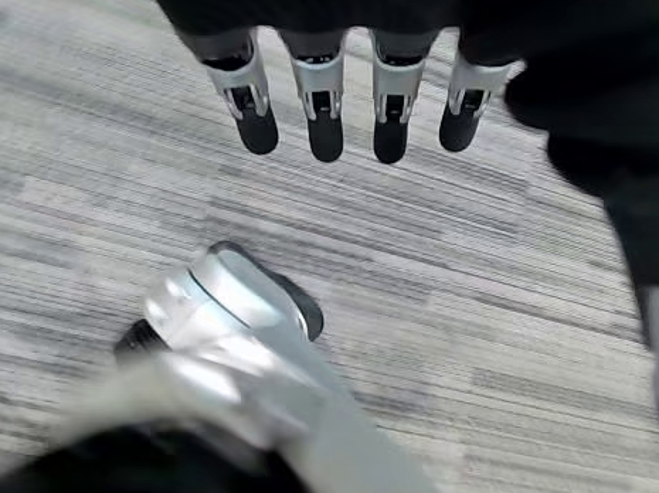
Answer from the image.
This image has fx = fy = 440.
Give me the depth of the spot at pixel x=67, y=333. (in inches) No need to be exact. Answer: 24 inches
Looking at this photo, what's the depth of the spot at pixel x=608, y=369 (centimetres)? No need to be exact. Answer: 66 centimetres
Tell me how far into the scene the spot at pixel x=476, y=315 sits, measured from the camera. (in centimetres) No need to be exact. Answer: 64 centimetres
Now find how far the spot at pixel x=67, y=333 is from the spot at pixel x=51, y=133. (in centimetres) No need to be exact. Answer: 26 centimetres
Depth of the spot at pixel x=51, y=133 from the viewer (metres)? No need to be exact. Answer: 0.63 metres
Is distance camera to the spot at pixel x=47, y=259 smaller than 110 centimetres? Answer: Yes
